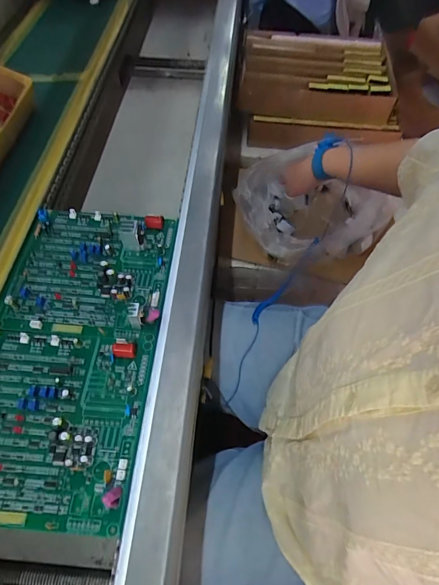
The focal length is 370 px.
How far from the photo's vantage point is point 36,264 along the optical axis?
45.4 cm

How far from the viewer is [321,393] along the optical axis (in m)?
0.322

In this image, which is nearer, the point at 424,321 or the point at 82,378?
the point at 424,321

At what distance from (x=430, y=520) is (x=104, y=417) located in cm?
28.0

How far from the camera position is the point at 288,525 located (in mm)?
414

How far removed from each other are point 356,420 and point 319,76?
86.7 centimetres

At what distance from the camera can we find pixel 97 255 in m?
0.460

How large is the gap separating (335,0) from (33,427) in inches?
55.36

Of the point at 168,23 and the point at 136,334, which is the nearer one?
the point at 136,334

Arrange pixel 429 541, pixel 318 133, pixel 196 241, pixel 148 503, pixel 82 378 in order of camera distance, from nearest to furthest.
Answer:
pixel 429 541 < pixel 148 503 < pixel 82 378 < pixel 196 241 < pixel 318 133

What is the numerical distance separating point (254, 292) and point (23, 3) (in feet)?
2.543

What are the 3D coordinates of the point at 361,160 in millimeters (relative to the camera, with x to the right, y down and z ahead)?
(205, -192, 538)

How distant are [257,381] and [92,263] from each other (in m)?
0.281

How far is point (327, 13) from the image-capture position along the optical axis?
120.5 cm

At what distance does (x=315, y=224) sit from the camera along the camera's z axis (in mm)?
827

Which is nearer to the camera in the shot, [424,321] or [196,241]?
[424,321]

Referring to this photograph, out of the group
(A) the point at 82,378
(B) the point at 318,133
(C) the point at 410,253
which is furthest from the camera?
(B) the point at 318,133

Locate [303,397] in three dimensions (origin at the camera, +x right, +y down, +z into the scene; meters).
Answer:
(0.087, 0.109, 0.385)

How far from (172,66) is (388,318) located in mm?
805

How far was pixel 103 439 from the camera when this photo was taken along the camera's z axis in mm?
355

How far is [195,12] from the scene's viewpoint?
1060mm

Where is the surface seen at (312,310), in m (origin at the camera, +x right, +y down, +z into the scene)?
(0.148, 0.029, 0.591)

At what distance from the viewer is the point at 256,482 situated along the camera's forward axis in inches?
18.78
